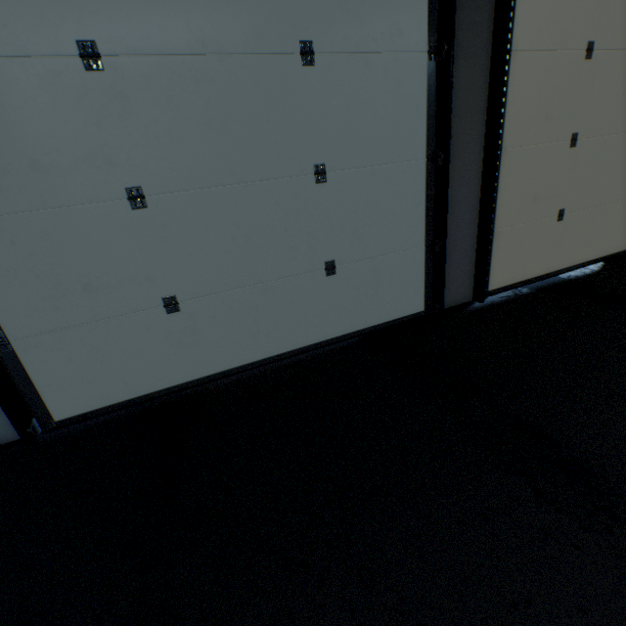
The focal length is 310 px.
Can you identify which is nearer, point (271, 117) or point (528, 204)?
point (271, 117)

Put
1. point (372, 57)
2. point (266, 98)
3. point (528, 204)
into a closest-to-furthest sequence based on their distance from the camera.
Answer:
point (266, 98) → point (372, 57) → point (528, 204)

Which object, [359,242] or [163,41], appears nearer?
[163,41]

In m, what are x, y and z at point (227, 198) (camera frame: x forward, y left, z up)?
(1.54, 0.42, 0.57)

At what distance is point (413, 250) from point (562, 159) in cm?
136

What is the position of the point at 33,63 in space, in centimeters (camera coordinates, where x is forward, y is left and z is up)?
(116, 103, 92)

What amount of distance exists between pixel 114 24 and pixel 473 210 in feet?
6.99

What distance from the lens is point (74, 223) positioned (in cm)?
136

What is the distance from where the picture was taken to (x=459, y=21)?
1.70m

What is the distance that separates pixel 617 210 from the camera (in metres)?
2.68

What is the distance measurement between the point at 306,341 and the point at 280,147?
1.10 metres

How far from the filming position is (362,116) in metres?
1.65

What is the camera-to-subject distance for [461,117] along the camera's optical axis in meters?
1.89

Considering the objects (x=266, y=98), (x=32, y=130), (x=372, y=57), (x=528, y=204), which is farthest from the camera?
(x=528, y=204)

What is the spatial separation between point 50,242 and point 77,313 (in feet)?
1.09

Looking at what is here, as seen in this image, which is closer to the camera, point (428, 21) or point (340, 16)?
point (340, 16)

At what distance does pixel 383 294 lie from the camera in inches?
81.6

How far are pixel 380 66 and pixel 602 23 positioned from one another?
1667mm

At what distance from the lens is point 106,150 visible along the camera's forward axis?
4.31 ft

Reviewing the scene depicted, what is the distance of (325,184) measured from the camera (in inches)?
66.7

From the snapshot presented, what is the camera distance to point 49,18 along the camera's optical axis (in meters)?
1.14

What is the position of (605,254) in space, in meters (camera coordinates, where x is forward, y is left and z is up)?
(2.82, -2.64, 0.52)

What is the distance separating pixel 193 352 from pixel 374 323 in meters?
1.15
